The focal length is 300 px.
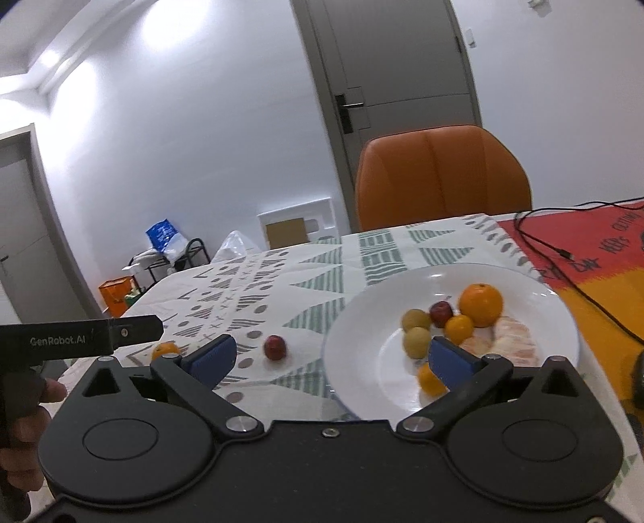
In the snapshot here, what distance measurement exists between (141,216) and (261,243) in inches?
38.70

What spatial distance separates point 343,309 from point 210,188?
1765 mm

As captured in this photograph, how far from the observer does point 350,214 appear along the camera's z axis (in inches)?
69.11

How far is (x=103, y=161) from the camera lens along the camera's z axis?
1.69 meters

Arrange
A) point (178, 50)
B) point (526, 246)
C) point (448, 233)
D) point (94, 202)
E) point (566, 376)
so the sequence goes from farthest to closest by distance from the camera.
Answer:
1. point (94, 202)
2. point (178, 50)
3. point (448, 233)
4. point (526, 246)
5. point (566, 376)

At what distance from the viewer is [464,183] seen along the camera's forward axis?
2.377ft

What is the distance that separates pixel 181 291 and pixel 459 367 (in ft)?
1.73

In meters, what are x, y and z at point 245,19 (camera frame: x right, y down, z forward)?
(-0.507, -1.456, 1.272)

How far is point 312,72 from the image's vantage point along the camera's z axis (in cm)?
141.5

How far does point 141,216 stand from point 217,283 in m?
1.87

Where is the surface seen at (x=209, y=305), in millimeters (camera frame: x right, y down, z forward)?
(-184, 60, 425)

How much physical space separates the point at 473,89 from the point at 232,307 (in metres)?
1.70

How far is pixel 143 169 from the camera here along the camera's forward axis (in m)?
1.72

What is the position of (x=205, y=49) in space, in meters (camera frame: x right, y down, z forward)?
(-0.766, -1.316, 1.361)

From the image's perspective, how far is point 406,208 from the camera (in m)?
0.72

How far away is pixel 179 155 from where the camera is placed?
1.67m

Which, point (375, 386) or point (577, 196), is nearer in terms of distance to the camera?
point (375, 386)

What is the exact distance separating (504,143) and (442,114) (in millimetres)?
397

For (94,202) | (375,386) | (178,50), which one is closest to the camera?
(375,386)

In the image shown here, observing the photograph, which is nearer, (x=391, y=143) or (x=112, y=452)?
(x=112, y=452)

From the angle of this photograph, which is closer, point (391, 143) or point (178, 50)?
point (391, 143)

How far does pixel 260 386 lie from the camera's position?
0.26 m

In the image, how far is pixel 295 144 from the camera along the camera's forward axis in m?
1.61
